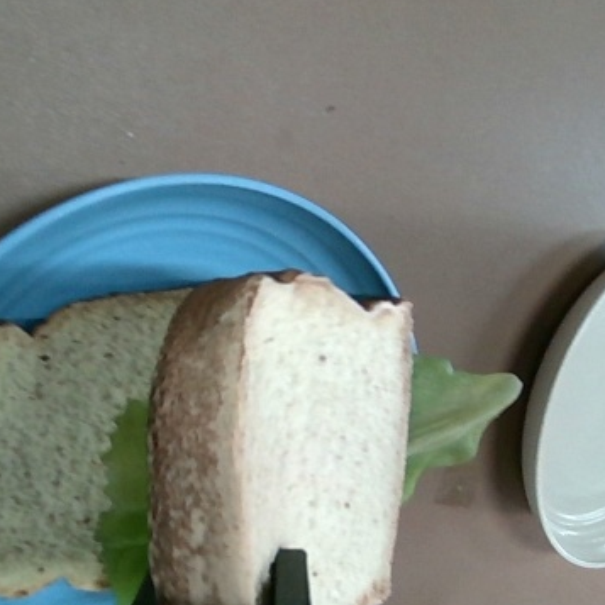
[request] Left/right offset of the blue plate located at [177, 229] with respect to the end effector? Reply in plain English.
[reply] With respect to the gripper tips, the lateral displacement of the blue plate located at [177, 229] is 21 millimeters left.
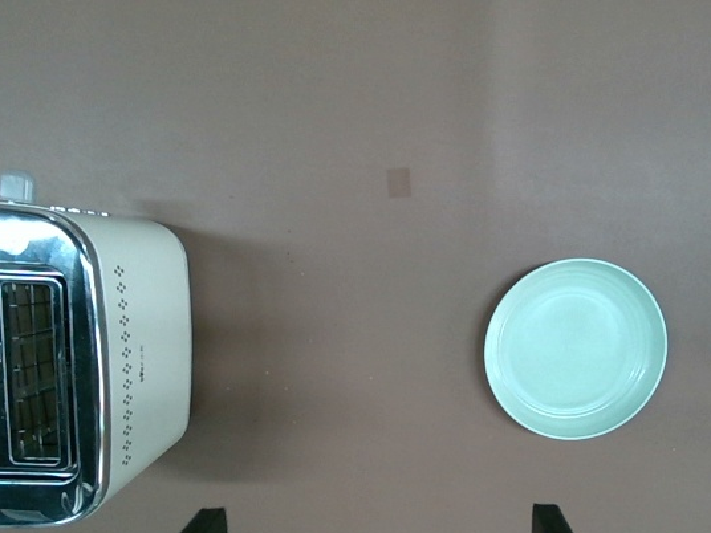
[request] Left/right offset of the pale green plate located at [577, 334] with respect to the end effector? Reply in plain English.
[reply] With respect to the gripper tips, the lateral displacement of the pale green plate located at [577, 334] is 188 millimeters right.
